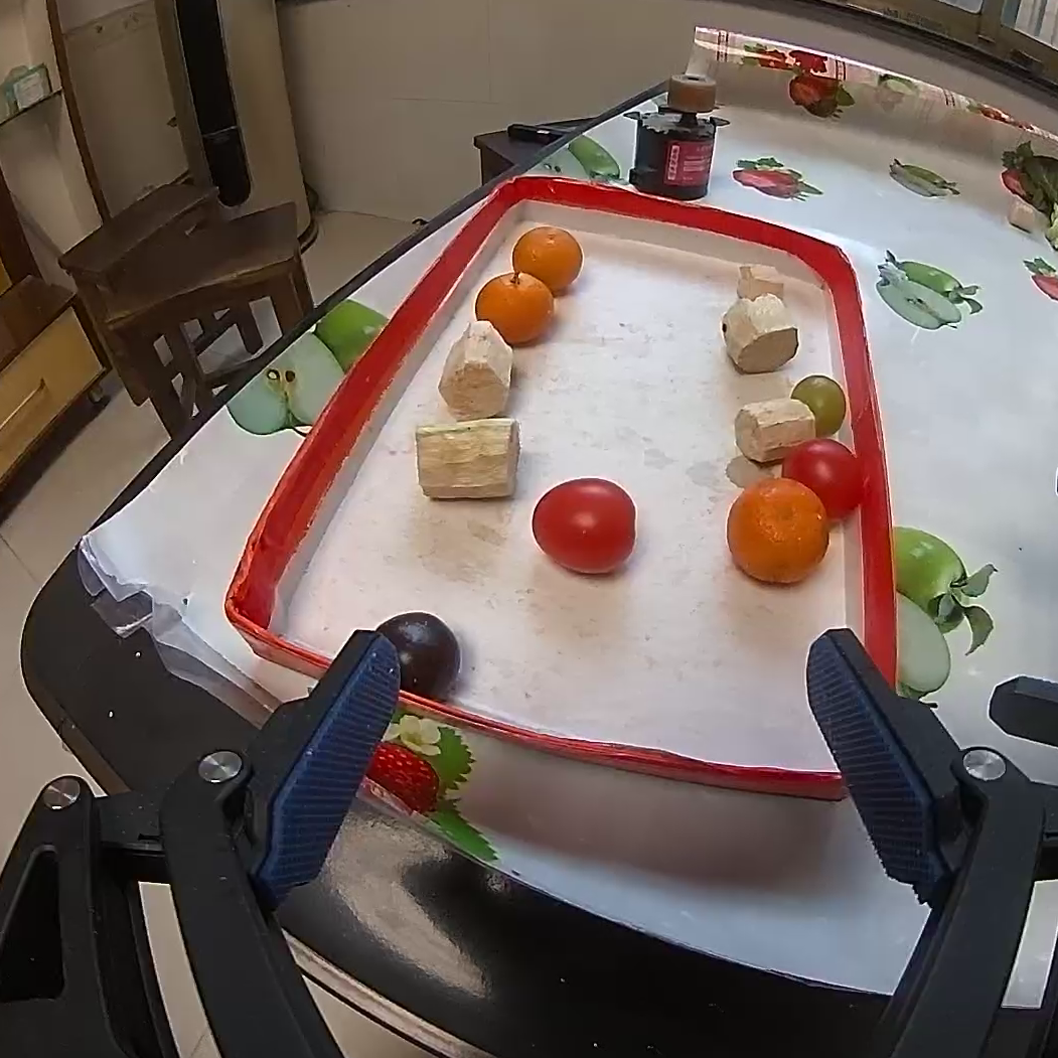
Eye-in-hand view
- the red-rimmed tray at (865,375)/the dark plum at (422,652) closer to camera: dark plum
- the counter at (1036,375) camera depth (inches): 13
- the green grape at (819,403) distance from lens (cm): 25
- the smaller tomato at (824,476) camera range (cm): 22
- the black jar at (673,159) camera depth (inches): 16
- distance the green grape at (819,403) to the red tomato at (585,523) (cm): 12
